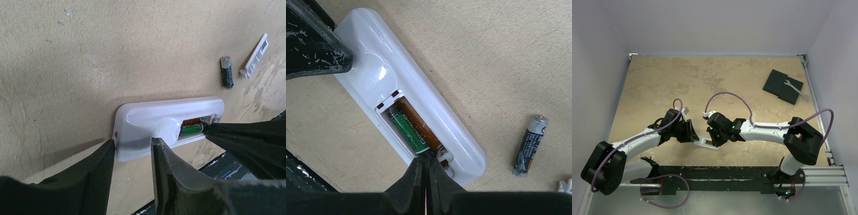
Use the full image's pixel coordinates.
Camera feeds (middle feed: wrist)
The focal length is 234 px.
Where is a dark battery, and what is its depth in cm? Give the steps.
Pixel: (530, 144)
Endpoints: (519, 176), (540, 115)
Size in the image = √((540 − 519)² + (176 − 115)²) = 65 px
True size ≈ 4.2 cm
Depth = focal length × true size ÷ size in the image = 234 × 4.2 ÷ 65 = 15.1 cm
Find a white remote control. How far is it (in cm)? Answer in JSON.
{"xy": [375, 65], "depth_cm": 14.2}
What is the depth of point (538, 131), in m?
0.14
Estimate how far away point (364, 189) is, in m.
0.20
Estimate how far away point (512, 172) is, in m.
0.16
